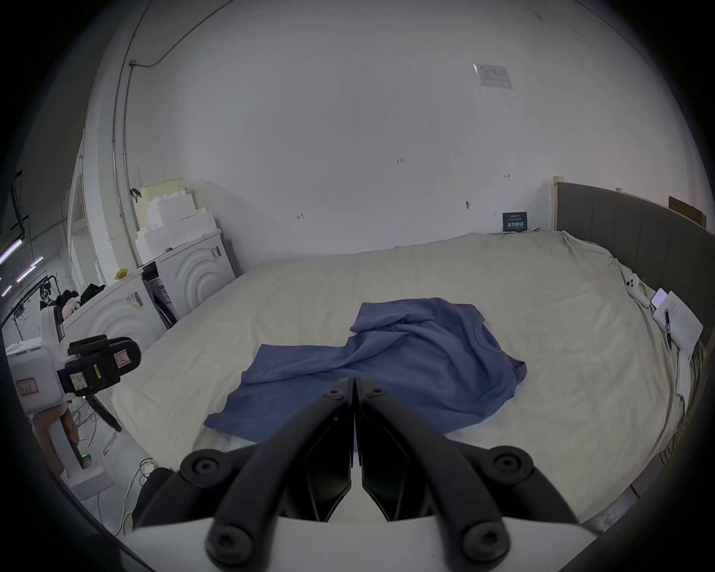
**Question:** For the spot at (331,261) and the spot at (484,399), which is farther from the camera?
**Answer:** spot at (331,261)

**Question:** Say how far the spot at (232,249) is from the spot at (331,261). Answer in millimeters. Number only.
**Answer:** 902

**Question:** How far does the spot at (201,228) sit from the spot at (461,238)? Answer in millimeters. Number only.
**Answer:** 1596

